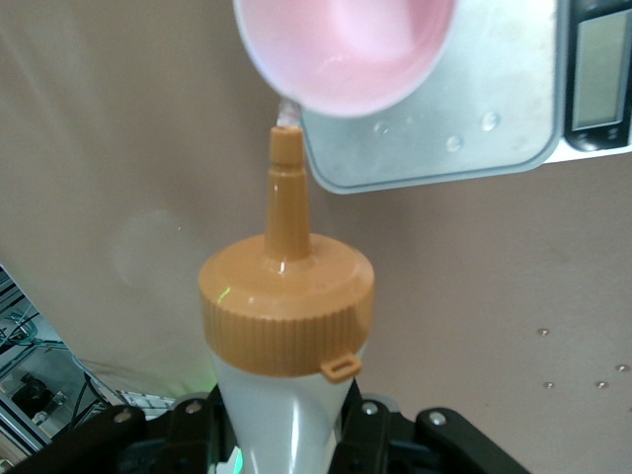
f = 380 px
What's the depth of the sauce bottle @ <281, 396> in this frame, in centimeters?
9.7 centimeters
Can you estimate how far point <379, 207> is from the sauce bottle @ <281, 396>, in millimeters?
221 millimeters
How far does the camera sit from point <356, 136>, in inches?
9.3 inches
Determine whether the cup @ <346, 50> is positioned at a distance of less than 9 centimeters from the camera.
no
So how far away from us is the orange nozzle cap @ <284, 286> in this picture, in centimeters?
9.4 centimeters
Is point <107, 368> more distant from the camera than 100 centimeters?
no
